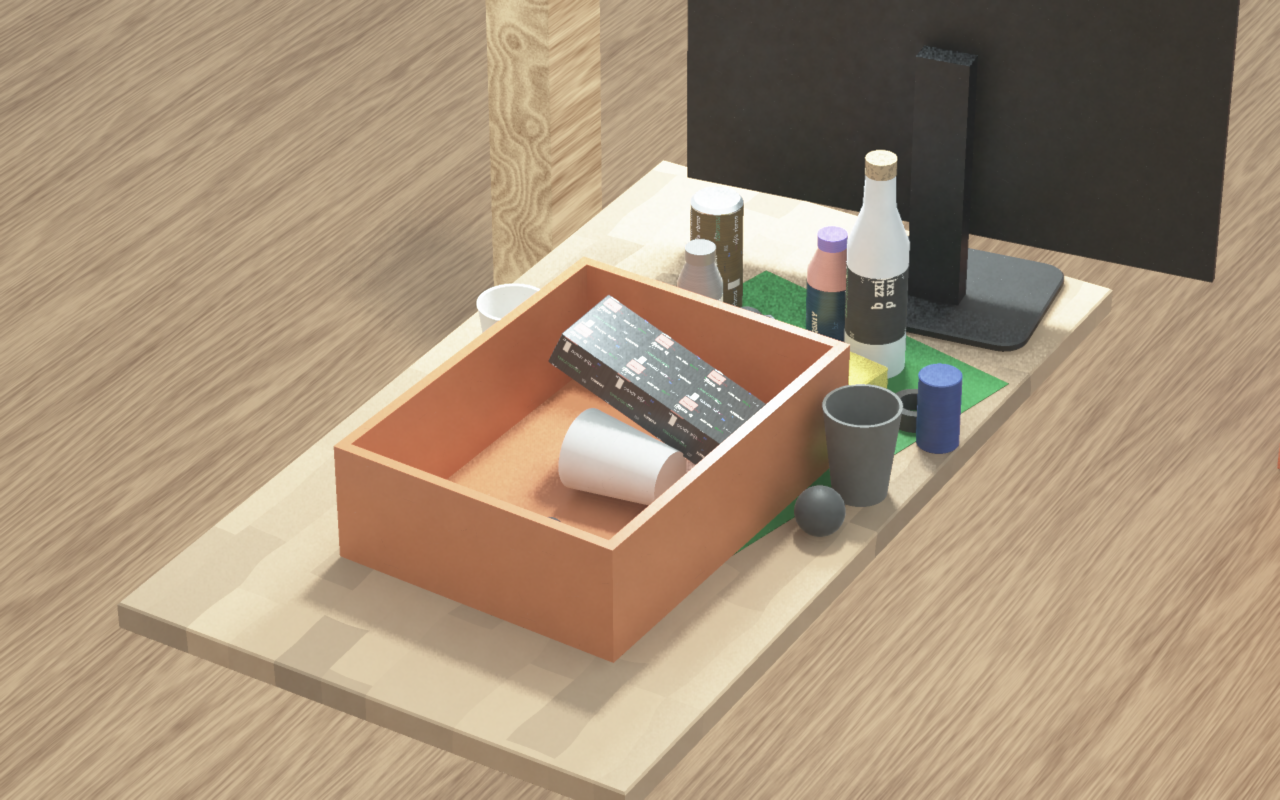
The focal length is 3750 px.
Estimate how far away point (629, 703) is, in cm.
323.4
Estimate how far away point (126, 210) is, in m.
5.788
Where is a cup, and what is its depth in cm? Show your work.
Position in the image: (861, 441)
Endpoints: (862, 384), (862, 506)
Size in the image = 506 - 384 = 122 px
Real size ~ 11.4 cm
Distance from the camera = focal length * real size / size in the image = 3750 * 11.4 / 122 = 350.4 cm
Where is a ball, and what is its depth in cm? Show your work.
Position in the image: (819, 511)
Endpoints: (794, 511), (845, 511)
Size in the image = 845 - 794 = 51 px
Real size ~ 4.6 cm
Distance from the camera = focal length * real size / size in the image = 3750 * 4.6 / 51 = 338.2 cm
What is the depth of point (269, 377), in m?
5.379
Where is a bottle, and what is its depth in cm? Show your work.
Position in the image: (827, 284)
Endpoints: (824, 335), (828, 226)
Size in the image = sqrt((828 - 824)**2 + (335 - 226)**2) = 109 px
Real size ~ 11.0 cm
Distance from the camera = focal length * real size / size in the image = 3750 * 11.0 / 109 = 378.4 cm
